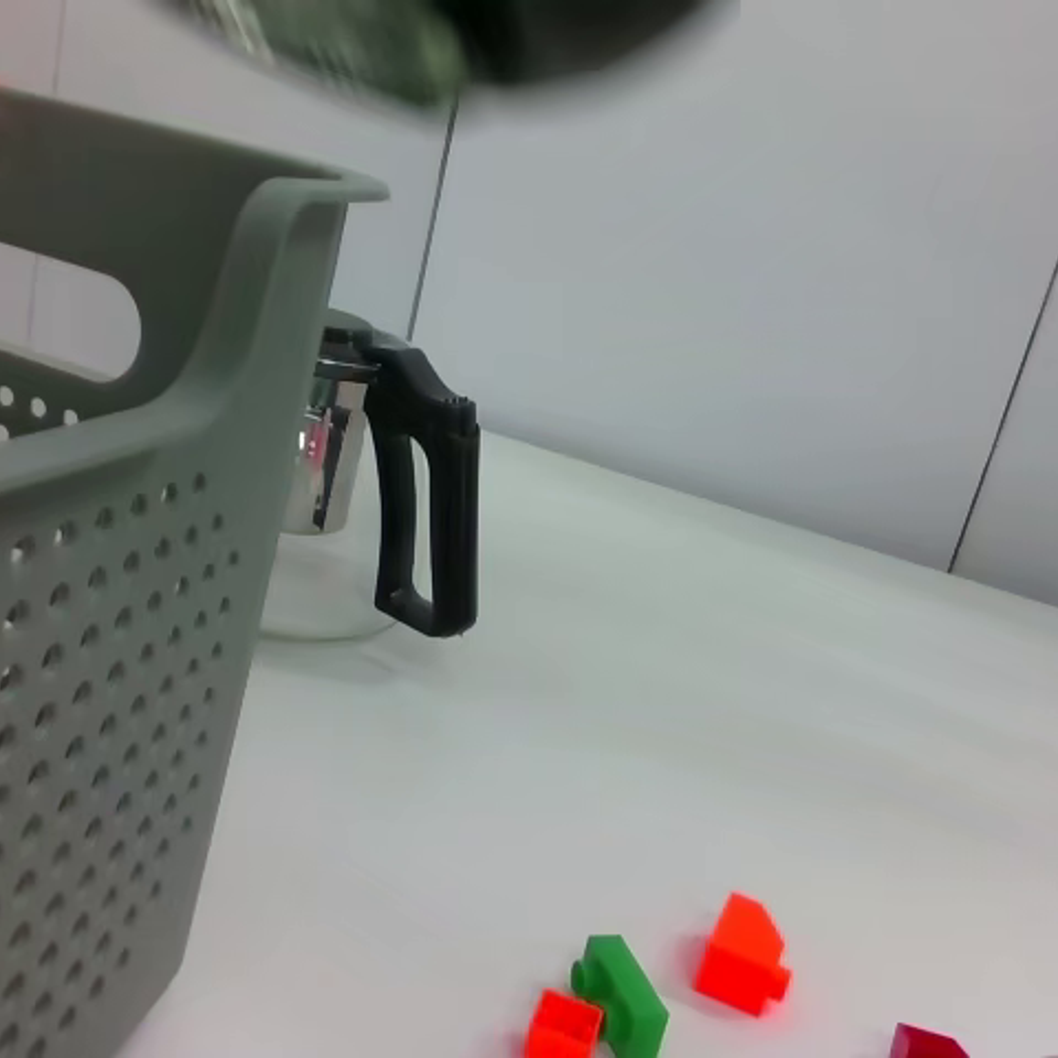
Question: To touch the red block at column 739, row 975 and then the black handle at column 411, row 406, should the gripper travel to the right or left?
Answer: left

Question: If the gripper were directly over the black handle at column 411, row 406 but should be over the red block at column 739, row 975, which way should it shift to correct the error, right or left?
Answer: right

